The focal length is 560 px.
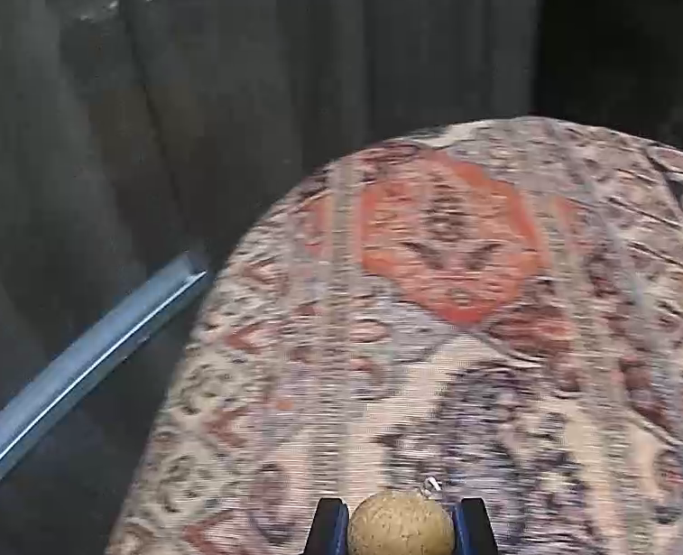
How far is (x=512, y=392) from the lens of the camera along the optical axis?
198 millimetres

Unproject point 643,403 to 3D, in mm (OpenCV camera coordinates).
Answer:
(117, 46, 187)

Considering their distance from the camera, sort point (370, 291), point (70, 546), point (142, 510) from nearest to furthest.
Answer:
1. point (142, 510)
2. point (370, 291)
3. point (70, 546)

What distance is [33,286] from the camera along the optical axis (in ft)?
0.90

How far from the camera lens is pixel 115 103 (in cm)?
27.3

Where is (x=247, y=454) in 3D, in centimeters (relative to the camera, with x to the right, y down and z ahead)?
(-3.4, 6.2, 18.9)

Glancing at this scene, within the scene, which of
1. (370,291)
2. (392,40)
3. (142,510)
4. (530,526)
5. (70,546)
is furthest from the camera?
(392,40)

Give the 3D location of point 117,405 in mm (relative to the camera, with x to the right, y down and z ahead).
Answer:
(-153, 81, 347)

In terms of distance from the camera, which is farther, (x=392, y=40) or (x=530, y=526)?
(x=392, y=40)

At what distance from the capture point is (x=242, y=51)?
0.32m

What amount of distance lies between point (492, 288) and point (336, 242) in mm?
79

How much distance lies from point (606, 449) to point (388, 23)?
361 millimetres

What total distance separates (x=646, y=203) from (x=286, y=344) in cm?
21.5

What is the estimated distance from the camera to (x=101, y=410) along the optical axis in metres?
0.34

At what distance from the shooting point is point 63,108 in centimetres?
24.9

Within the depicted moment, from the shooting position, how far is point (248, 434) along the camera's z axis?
19.5 cm

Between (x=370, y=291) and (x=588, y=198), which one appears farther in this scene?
(x=588, y=198)

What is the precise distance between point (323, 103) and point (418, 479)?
0.988 feet

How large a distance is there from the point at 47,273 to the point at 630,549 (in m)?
0.30

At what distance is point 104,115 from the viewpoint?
27.0cm

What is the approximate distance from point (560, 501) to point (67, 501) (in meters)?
0.32

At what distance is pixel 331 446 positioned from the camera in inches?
7.40

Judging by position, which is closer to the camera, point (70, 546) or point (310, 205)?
point (310, 205)
